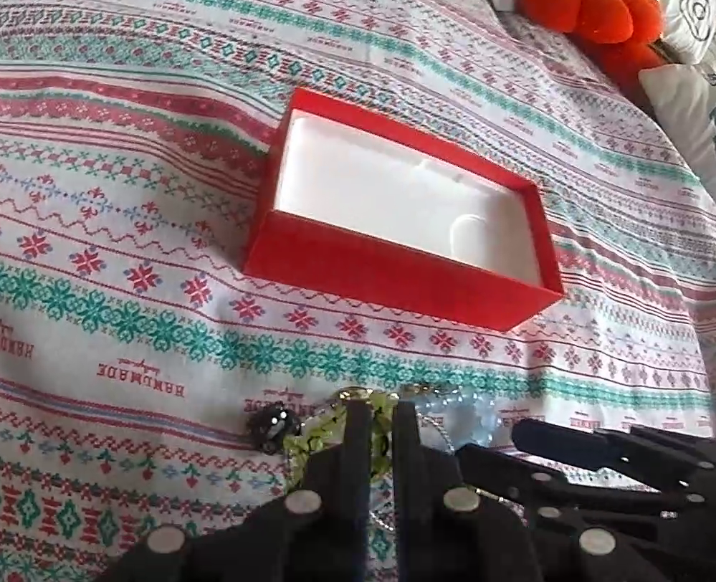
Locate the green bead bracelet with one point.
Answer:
(320, 435)

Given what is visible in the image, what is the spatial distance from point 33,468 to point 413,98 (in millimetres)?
366

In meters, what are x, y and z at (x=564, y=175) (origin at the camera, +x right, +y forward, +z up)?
(0.220, 0.426, 0.126)

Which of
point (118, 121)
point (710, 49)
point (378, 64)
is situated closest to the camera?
point (118, 121)

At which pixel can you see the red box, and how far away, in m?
[398,277], 0.226 m

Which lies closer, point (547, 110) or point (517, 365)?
point (517, 365)

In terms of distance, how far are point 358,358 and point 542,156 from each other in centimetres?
32.8

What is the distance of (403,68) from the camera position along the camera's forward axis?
0.360 m

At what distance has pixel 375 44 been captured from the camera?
359 millimetres

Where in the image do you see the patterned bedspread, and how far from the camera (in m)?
(40,284), 0.156 m

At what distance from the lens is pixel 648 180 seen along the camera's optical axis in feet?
1.534

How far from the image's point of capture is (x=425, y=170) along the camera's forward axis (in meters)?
0.268

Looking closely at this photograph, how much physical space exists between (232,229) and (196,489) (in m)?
0.135

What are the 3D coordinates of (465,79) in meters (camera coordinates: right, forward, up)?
(0.106, 0.402, 0.216)

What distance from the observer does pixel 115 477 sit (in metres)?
0.148

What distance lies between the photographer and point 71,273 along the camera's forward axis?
16.8 cm

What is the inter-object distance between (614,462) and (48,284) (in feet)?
0.897

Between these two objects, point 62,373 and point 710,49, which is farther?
point 710,49

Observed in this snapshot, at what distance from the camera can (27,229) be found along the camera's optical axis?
16.3 centimetres

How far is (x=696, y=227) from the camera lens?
1.486 ft
